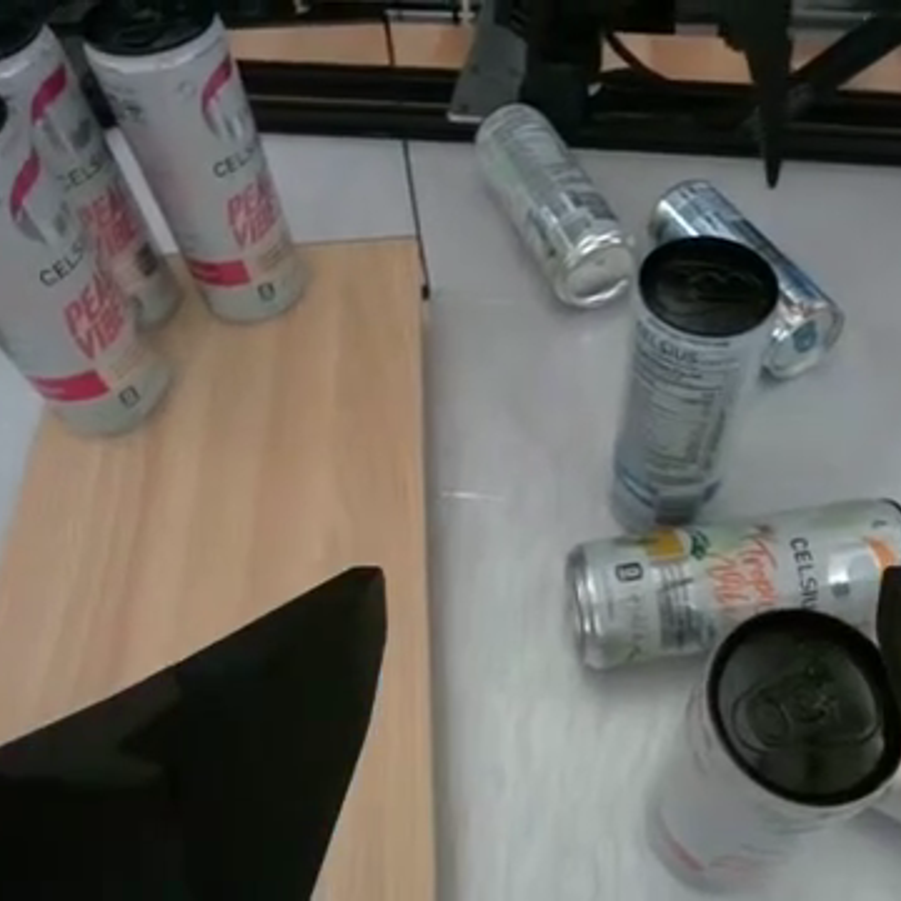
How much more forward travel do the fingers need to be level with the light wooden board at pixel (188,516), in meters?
I'd say 0.247 meters.
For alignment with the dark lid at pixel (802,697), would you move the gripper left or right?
Easy: right.
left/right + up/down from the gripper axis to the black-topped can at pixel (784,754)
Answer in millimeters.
In the gripper's own frame, pointing the fingers straight at the black-topped can at pixel (784,754) calls for a shift of 51 millimeters right and 89 millimeters down.
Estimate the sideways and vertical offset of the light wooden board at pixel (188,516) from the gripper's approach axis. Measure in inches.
In the gripper's own frame, pointing the fingers straight at the light wooden board at pixel (188,516) calls for a shift of 7.1 inches left and 3.9 inches down.
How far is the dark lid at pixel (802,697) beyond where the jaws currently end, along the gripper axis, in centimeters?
The dark lid at pixel (802,697) is 8.7 centimeters ahead.
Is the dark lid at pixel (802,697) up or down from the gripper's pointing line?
In the gripper's own frame, pointing straight at the dark lid at pixel (802,697) requires the gripper to move down.
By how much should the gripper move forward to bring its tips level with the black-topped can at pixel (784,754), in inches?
About 3.0 inches, forward only.
